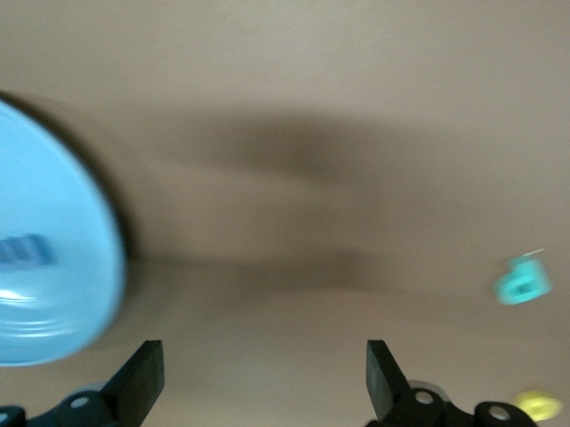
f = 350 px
how much do i slide the jaws over and up or down so they're lined up on the blue plate @ 62,255
In meters, please. Roughly is fine. Use signs: + is left and down. (0.14, -0.03)
If we only count the gripper's forward direction, how far is the blue plate @ 62,255 from the fingertips in meters? Roughly is fine. 0.07
